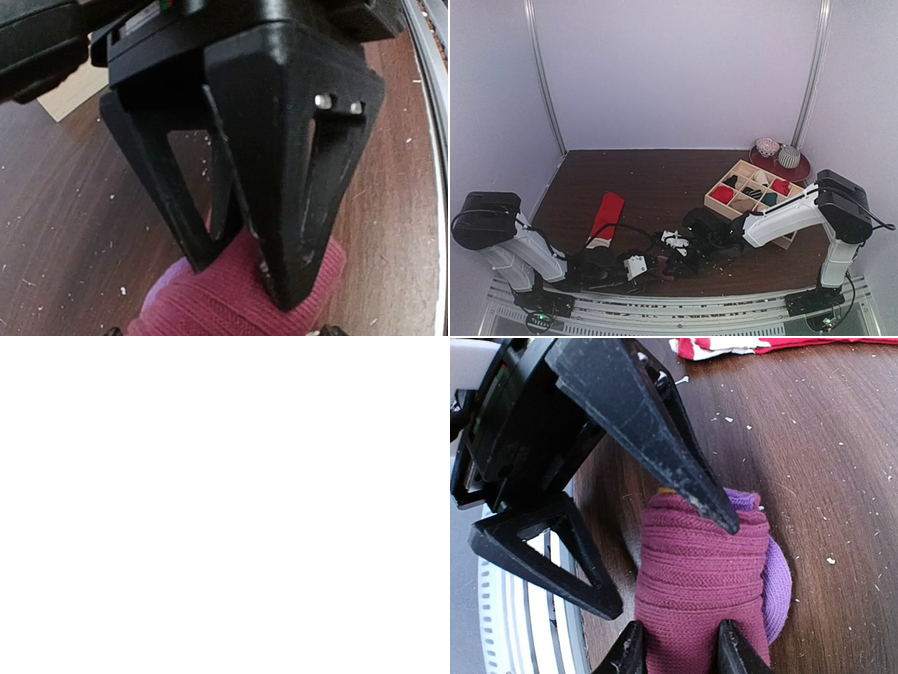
What's the depth of the magenta sock at column 230, row 324 in this frame?
[A] 3.3 inches
[B] 2.1 inches
[C] 1.3 inches
[D] 0.8 inches
Answer:
[A]
Tell me the distance between the camera and the surface at column 111, row 126.
[A] 11.0 inches
[B] 4.1 inches
[C] 2.5 inches
[D] 6.7 inches
Answer:
[B]
How far does the camera sit from the surface at column 394, row 92?
[A] 14.0 inches
[B] 7.1 inches
Answer:
[B]
What distance separates the surface at column 394, row 92 from the surface at column 91, row 326?
[A] 9.3 inches
[B] 5.9 inches
[C] 3.7 inches
Answer:
[A]
